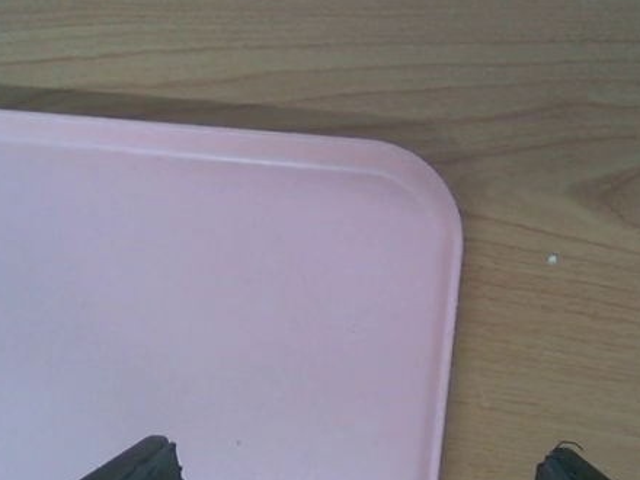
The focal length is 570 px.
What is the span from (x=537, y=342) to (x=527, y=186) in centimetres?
5.4

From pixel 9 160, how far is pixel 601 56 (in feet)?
0.735

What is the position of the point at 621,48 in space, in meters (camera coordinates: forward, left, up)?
(0.200, -0.108, 0.068)

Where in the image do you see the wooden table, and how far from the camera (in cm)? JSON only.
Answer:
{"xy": [617, 144], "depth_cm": 19.5}

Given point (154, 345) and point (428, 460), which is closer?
point (428, 460)

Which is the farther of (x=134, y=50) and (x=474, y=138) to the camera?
(x=134, y=50)

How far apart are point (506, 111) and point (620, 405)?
0.109 m

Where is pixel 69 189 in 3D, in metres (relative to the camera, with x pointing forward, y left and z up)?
(0.221, 0.094, 0.019)

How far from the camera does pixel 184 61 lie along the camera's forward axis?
0.740 feet

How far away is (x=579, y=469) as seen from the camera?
0.248 feet

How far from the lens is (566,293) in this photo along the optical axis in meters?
0.190

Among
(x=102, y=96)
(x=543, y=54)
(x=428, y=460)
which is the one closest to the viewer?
(x=428, y=460)

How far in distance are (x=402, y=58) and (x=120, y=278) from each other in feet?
0.431

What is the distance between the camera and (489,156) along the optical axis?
201 mm

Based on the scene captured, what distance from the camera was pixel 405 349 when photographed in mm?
193

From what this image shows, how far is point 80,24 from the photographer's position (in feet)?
0.772

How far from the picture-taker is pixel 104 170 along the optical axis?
220 millimetres

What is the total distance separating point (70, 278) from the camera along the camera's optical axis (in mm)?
216
